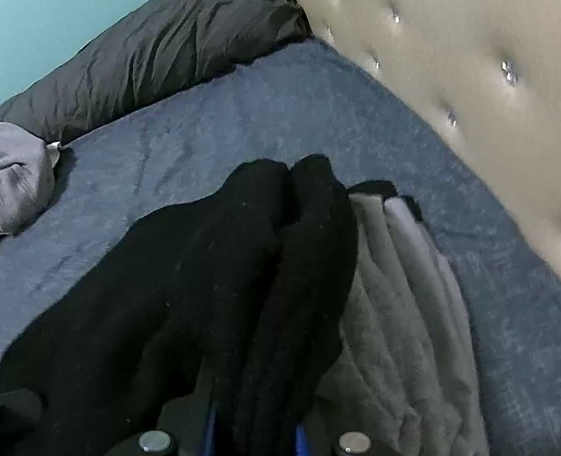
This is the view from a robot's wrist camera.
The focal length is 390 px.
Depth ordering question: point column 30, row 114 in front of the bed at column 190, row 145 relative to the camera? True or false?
False
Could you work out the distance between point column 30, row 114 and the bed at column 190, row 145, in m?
Best guess: 0.515 m.
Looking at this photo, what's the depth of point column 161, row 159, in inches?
Point column 161, row 159 sits about 25.8 in away.
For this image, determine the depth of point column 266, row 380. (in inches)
Depth: 3.3 in.
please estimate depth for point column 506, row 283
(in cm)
That's 28.3 cm.
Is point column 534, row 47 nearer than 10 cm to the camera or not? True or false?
False
